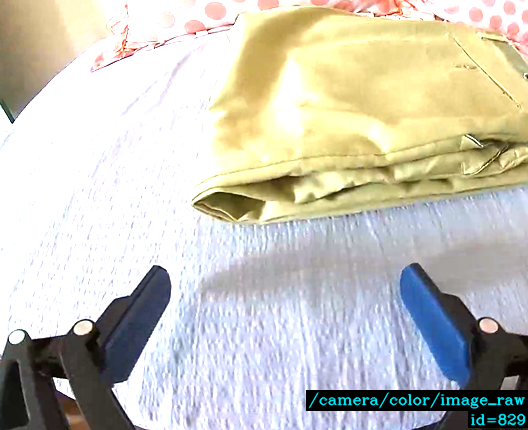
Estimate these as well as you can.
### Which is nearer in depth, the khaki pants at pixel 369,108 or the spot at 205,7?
khaki pants at pixel 369,108

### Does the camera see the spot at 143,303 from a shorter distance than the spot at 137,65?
Yes

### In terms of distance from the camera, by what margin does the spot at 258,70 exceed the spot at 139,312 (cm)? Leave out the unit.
10.2

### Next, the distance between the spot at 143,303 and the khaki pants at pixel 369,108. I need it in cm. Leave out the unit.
15.5

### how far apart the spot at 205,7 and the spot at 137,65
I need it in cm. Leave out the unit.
12.2

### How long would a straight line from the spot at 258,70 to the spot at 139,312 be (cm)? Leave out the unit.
17.9

